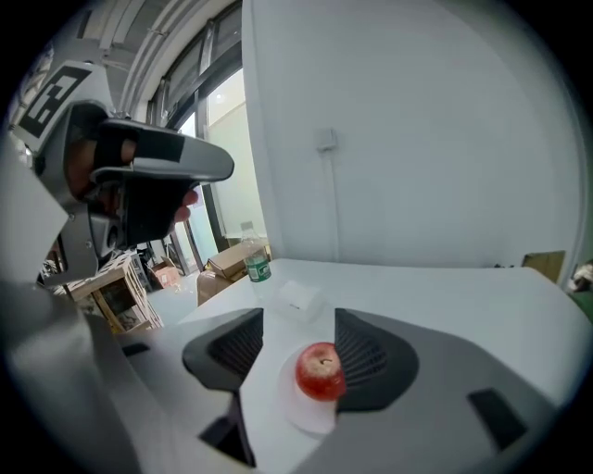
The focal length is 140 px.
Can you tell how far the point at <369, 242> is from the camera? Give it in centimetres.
It's roughly 54.3 centimetres from the lens.
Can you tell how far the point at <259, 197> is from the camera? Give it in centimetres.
It's roughly 69.1 centimetres from the lens.
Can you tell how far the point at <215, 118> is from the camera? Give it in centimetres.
It's roughly 106.1 centimetres from the lens.
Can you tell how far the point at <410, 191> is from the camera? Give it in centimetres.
It's roughly 42.3 centimetres from the lens.
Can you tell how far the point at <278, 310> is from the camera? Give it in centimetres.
It's roughly 33.0 centimetres from the lens.
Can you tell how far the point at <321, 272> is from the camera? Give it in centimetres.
It's roughly 49.2 centimetres from the lens.
